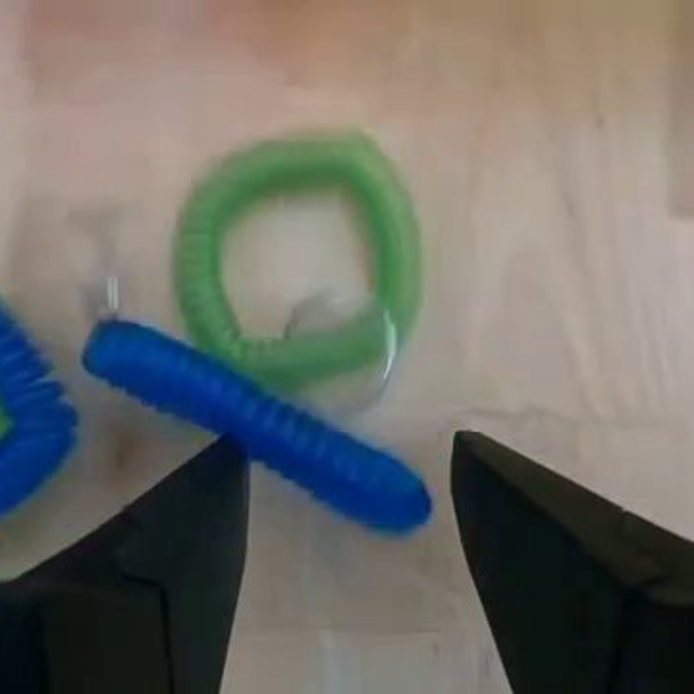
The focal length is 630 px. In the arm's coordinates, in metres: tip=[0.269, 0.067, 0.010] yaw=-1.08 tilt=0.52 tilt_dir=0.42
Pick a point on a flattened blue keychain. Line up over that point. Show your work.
Flattened blue keychain: at (253, 428)
Going straight down, the gripper lands at: (349, 458)
Gap right in the image ≈ -0.016 m
Gap up in the image ≈ 0.005 m
Image right, in the arm's axes = (cos(yaw), sin(yaw)) = (cos(-1.08), sin(-1.08)) = (0.471, -0.882)
Image up, in the arm's axes = (-sin(yaw), cos(yaw)) = (0.882, 0.471)
Move = gap right × image right + gap up × image up = -0.016 × (0.471, -0.882) + 0.005 × (0.882, 0.471) = (-0.003, 0.016) m
New position = tip + move = (0.269, 0.067) + (-0.003, 0.016) = (0.266, 0.083) m
Length of the move = √((-0.003)² + 0.016²) = 0.016 m
Lined up before the move (within 0.02 m)? 0.016 < 0.02, so yes
